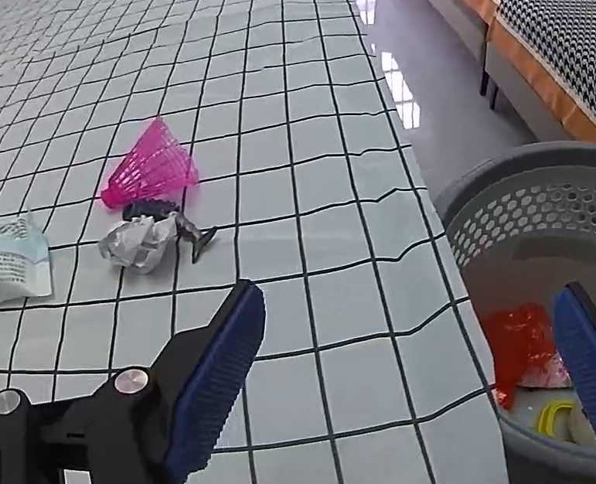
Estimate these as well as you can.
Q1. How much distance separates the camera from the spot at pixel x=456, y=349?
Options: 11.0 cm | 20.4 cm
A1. 20.4 cm

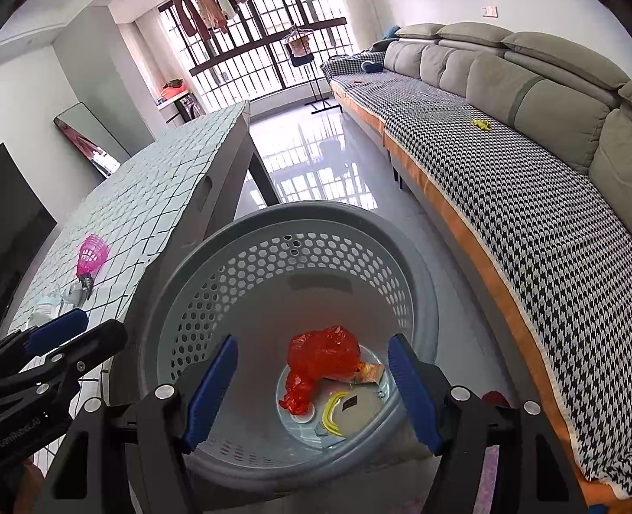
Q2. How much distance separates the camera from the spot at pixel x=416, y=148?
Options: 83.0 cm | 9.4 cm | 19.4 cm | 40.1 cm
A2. 83.0 cm

